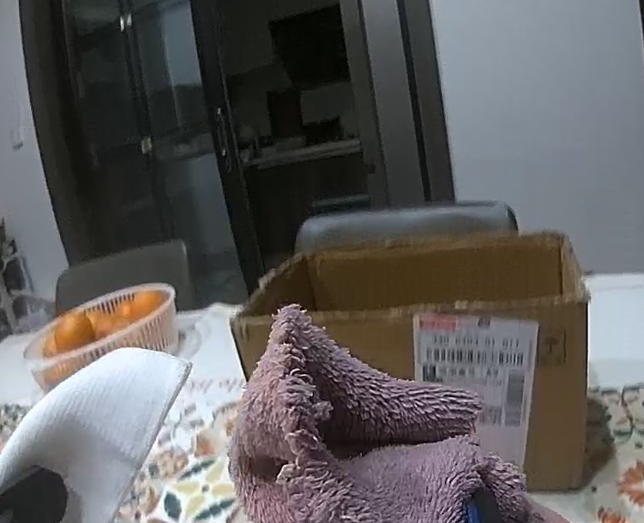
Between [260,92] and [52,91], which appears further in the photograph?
[260,92]

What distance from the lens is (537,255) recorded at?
0.405 m

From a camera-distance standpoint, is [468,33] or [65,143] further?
[65,143]

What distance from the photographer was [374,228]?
32.63 inches

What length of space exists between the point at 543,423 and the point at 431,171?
128.5cm

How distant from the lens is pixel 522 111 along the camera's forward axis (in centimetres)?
136.7

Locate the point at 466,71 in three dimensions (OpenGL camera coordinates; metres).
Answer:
(0.376, 0.548, -1.388)

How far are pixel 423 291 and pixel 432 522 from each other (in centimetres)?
36.2

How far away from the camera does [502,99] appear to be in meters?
1.377

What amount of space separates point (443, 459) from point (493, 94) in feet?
4.721

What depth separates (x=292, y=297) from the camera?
44.9 cm

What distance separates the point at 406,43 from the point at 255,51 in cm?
250.3

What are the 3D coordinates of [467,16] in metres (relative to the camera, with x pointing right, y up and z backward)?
(0.366, 0.703, -1.336)

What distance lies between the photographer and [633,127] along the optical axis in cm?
127.0

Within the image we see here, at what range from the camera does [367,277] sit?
46.3 centimetres

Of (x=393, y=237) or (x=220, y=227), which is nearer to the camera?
(x=393, y=237)

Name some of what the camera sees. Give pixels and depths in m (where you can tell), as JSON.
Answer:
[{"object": "mauve fluffy towel", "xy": [366, 456]}, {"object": "box", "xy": [415, 303]}, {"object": "white cloth", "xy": [100, 439], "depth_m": 0.144}]

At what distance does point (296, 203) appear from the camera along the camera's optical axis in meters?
3.709
